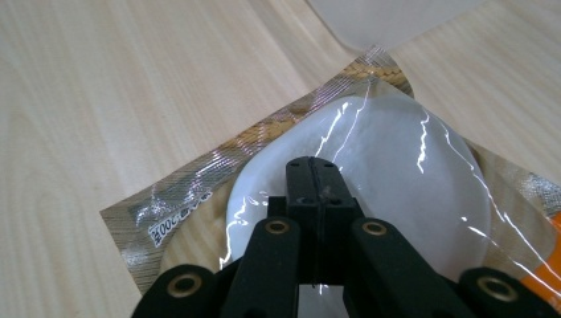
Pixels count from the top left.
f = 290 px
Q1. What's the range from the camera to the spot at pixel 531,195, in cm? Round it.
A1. 11 centimetres.

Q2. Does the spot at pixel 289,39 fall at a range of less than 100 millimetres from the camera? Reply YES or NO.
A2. NO.

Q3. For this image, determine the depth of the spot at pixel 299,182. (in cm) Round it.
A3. 9 centimetres.

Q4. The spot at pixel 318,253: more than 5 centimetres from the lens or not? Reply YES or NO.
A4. YES.

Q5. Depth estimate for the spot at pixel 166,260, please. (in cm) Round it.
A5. 11 centimetres.

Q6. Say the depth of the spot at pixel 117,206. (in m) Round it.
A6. 0.14 metres.

